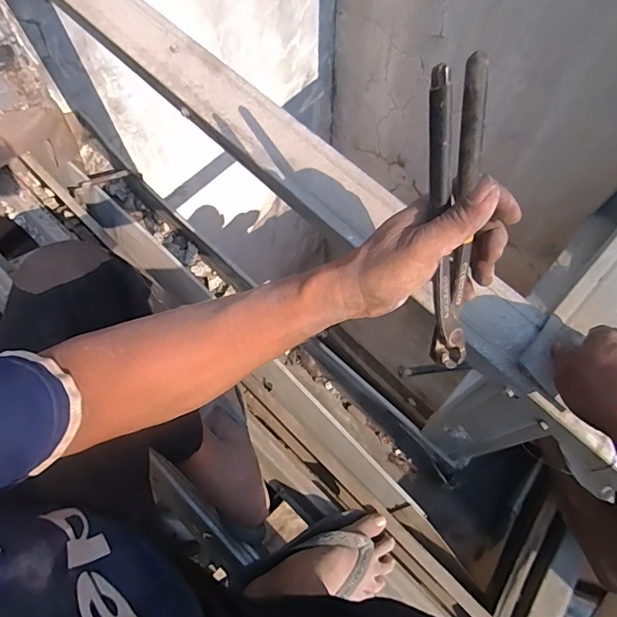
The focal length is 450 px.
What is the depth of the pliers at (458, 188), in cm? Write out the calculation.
Edges: (472, 52), (452, 369)
True span across the view ~ 22.8 cm
Span in the image = sqrt((472 - 452)**2 + (369 - 52)**2) = 318 px
Depth = focal length * true span / span in the image = 450 * 22.8 / 318 = 32.3 cm
